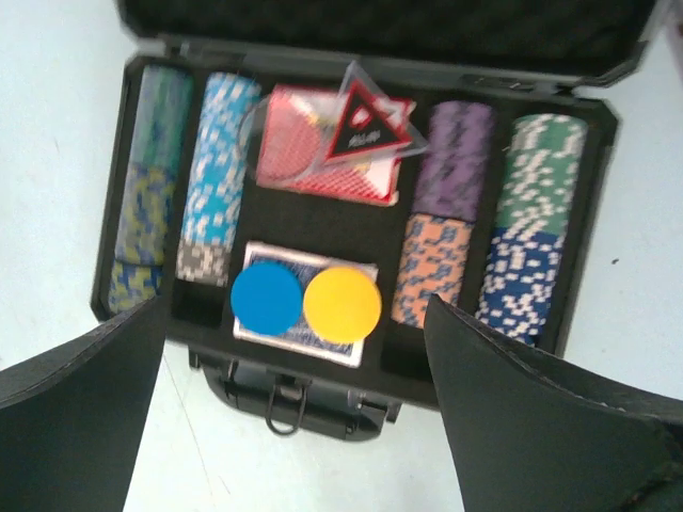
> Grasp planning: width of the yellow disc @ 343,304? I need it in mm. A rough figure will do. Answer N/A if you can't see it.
A gripper closing on the yellow disc @ 343,304 needs an opening of about 51 mm.
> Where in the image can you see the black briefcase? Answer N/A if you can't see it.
194,320
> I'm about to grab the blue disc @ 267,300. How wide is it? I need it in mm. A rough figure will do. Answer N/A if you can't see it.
The blue disc @ 267,300 has a width of 50 mm.
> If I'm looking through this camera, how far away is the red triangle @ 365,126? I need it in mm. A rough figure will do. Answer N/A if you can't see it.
Seen from the camera, the red triangle @ 365,126 lies at a depth of 284 mm.
